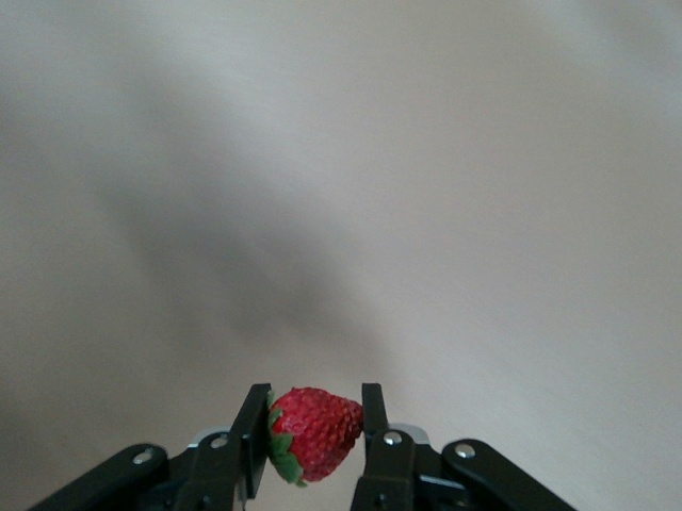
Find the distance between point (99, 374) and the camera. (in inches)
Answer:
9.5
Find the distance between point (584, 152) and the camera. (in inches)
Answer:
9.5
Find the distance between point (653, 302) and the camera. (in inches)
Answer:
9.1
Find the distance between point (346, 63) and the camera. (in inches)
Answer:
10.2
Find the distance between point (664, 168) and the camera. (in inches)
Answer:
9.4
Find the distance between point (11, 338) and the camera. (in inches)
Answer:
9.7
